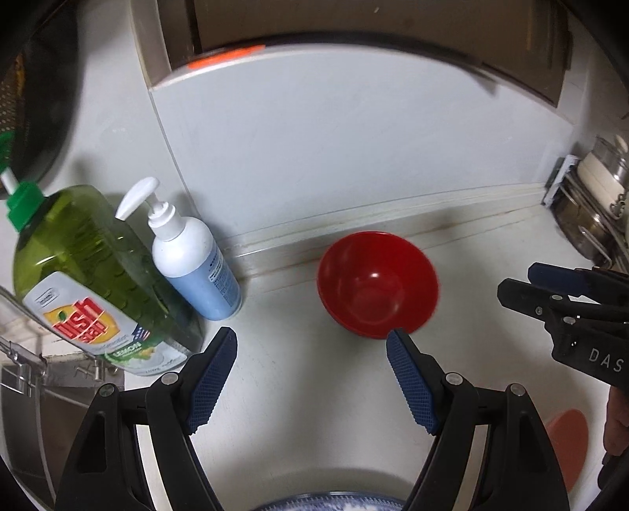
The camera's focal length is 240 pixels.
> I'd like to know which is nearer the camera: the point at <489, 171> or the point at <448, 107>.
point at <448, 107>
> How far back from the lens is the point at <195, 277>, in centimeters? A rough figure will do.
19
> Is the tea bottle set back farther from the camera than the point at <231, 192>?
not visible
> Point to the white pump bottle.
<189, 256>
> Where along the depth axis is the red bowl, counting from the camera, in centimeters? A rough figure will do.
27
